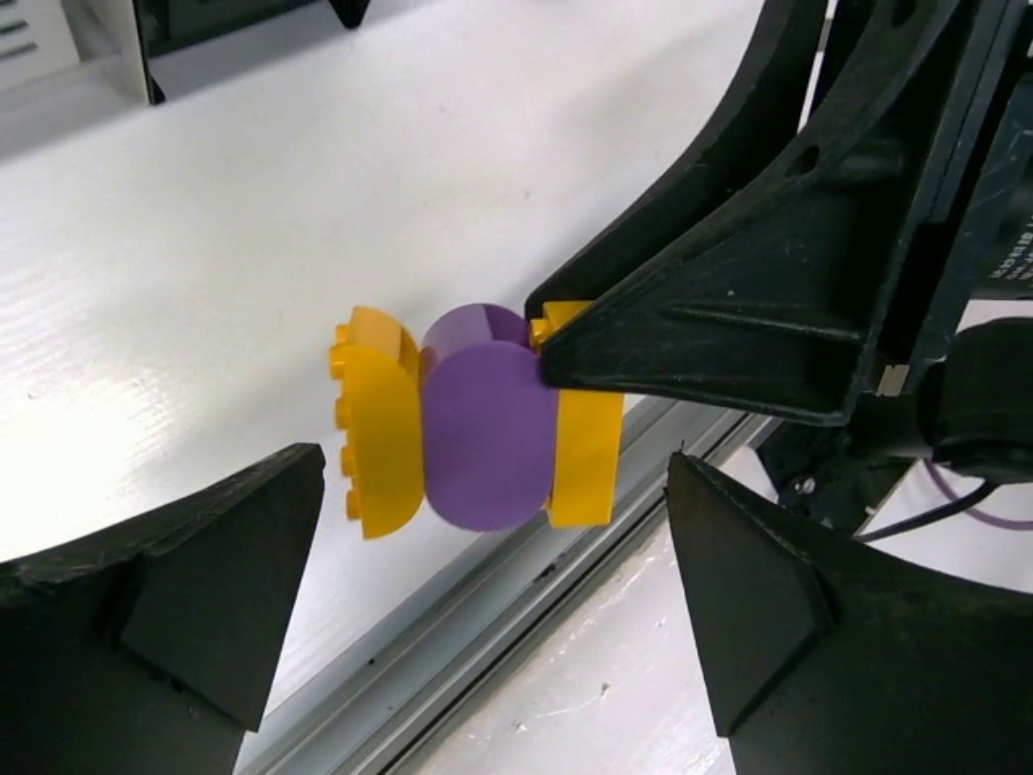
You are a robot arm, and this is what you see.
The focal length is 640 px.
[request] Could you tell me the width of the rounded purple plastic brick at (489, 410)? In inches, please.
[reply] The estimated width of the rounded purple plastic brick at (489, 410) is 1.4 inches.
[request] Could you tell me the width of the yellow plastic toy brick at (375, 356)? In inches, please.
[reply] The estimated width of the yellow plastic toy brick at (375, 356) is 0.9 inches.
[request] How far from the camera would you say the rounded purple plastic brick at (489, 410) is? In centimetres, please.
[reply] The depth of the rounded purple plastic brick at (489, 410) is 17.4 centimetres.
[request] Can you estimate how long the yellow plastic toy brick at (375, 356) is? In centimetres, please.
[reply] In the real world, the longest dimension of the yellow plastic toy brick at (375, 356) is about 6.6 centimetres.
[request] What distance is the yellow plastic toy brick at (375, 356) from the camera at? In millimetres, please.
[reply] The camera sees the yellow plastic toy brick at (375, 356) at a depth of 164 millimetres.
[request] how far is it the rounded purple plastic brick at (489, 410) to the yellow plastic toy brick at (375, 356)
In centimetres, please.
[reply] distance from the rounded purple plastic brick at (489, 410) to the yellow plastic toy brick at (375, 356) is roughly 3.4 centimetres
